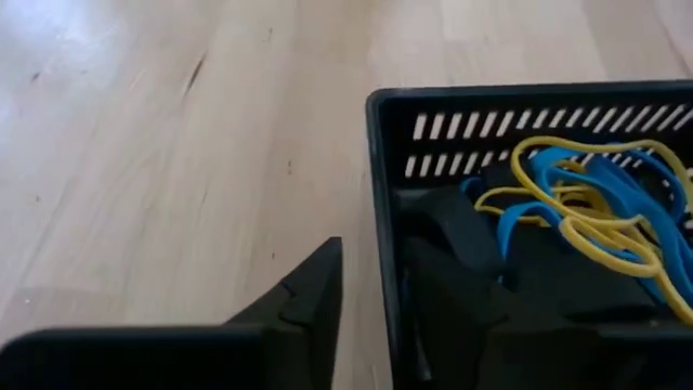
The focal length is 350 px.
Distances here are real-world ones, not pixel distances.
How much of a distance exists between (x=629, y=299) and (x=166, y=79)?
23.0 centimetres

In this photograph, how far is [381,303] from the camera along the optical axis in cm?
14.7

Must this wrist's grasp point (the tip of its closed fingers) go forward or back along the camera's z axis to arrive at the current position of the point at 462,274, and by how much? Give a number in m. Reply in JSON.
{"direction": "back", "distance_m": 0.031}

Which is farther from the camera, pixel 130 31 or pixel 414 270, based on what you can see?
pixel 130 31

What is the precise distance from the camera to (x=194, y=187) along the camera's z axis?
0.552 ft

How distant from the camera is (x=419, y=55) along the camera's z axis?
8.25 inches

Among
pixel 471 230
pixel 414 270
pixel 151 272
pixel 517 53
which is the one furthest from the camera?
pixel 517 53

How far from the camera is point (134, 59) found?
0.204m

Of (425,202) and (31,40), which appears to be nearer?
(425,202)

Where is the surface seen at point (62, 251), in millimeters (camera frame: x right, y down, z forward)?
(-125, 26, 154)

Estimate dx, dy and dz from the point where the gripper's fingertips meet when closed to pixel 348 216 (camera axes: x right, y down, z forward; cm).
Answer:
(-0.9, -0.8, 5.5)

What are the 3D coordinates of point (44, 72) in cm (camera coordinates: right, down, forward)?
(-17.1, -6.9, 19.8)

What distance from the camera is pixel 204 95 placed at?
0.193 m

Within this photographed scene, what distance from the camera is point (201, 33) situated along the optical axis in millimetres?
214

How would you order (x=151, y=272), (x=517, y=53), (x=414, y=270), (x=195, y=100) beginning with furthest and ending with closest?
(x=517, y=53)
(x=195, y=100)
(x=151, y=272)
(x=414, y=270)

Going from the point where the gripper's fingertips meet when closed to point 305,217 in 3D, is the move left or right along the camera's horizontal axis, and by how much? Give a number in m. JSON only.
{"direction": "left", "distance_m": 0.029}

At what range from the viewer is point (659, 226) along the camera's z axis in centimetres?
13.7

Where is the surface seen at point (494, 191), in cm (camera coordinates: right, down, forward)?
(5.8, -0.1, 13.8)

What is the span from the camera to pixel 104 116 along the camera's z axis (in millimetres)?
186

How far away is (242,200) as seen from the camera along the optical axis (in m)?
0.166

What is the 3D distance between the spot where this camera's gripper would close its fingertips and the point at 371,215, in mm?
56

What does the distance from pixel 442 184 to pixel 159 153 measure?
0.140m

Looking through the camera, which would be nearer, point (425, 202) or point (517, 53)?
point (425, 202)

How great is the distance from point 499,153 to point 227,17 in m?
0.182

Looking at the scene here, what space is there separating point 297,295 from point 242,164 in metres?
0.120

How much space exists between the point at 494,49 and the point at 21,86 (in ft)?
0.893

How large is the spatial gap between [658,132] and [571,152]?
0.038 metres
